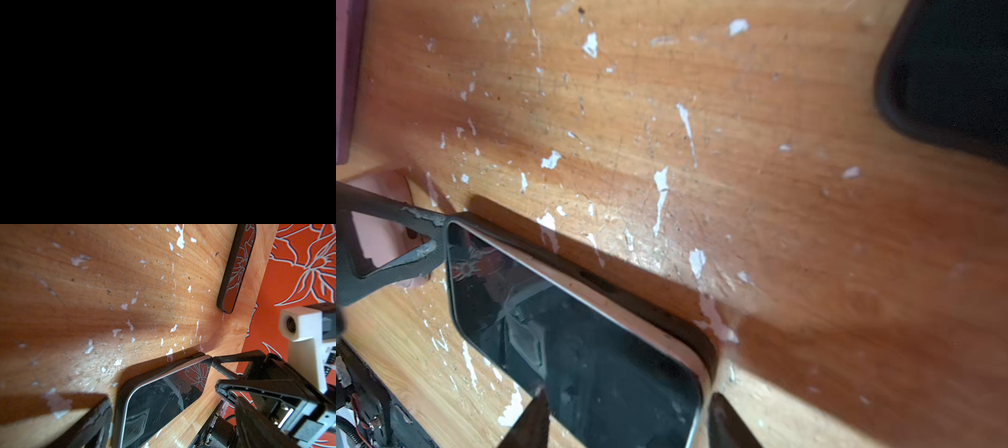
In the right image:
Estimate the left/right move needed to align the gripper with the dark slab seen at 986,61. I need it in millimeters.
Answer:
Right: 67 mm
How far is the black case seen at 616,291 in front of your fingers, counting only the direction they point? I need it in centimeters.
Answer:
4.0 cm
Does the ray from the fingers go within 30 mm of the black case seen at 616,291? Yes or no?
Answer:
Yes
